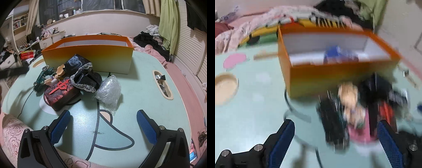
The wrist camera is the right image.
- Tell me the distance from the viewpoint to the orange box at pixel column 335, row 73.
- 186 millimeters
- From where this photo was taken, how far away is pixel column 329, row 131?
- 149 millimeters
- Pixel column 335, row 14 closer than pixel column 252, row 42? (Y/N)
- N
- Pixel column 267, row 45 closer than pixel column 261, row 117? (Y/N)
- N
